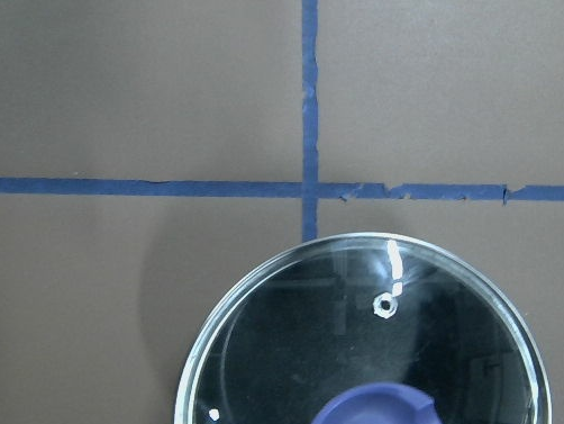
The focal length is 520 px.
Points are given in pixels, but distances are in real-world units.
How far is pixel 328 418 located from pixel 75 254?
20.6cm

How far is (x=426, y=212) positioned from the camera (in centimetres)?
33.1

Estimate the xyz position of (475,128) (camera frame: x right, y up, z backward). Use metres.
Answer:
(0.125, 0.053, -0.333)

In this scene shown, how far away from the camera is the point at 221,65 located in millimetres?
334

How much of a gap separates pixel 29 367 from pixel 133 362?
63 mm

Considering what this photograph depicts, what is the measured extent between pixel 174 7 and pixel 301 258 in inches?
7.24

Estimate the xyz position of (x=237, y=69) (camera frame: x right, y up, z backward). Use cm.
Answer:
(-2.8, 9.0, -33.4)

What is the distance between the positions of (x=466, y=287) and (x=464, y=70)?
14.9cm

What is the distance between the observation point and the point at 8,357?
0.327 m

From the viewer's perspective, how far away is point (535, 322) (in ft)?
1.081

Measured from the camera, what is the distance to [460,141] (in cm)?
33.3

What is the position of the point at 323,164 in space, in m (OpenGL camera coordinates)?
(0.026, 0.030, -0.332)

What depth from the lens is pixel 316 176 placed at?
0.332m

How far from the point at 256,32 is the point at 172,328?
0.194 meters

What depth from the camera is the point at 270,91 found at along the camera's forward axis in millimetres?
334

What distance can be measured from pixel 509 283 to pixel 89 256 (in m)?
0.267

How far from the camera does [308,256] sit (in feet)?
0.877

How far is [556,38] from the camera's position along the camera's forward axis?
335mm
